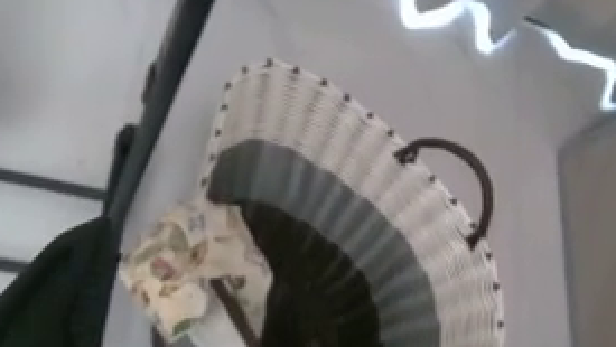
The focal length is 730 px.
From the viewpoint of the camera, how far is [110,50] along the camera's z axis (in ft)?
4.29

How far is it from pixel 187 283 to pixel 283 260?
47.1 centimetres

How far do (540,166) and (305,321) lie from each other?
71.3cm

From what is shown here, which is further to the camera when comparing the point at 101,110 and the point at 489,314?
the point at 101,110

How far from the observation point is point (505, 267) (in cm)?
145.3

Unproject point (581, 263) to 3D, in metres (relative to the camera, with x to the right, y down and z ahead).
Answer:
(0.571, 0.187, 1.485)

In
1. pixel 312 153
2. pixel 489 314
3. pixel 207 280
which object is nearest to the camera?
pixel 207 280

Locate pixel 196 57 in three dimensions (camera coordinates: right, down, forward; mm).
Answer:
(-204, -210, 1367)

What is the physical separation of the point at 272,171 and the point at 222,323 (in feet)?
1.18

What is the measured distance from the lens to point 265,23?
1.45 metres

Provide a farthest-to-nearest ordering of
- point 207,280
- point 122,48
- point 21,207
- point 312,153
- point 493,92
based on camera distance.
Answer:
point 493,92 → point 122,48 → point 21,207 → point 312,153 → point 207,280

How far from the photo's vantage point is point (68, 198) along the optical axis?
1174mm

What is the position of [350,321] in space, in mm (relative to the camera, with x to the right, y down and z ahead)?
(68, 237, 1143)

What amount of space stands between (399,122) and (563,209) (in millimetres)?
422

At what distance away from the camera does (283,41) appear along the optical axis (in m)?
1.45

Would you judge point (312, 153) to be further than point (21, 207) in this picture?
No

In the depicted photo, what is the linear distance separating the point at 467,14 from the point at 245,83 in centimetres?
93.0

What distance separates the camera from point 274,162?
3.398 feet

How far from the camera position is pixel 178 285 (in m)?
0.71

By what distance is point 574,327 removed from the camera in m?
1.45

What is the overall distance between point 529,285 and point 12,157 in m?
1.00

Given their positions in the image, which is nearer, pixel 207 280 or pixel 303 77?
pixel 207 280

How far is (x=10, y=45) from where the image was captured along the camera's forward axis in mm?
1245
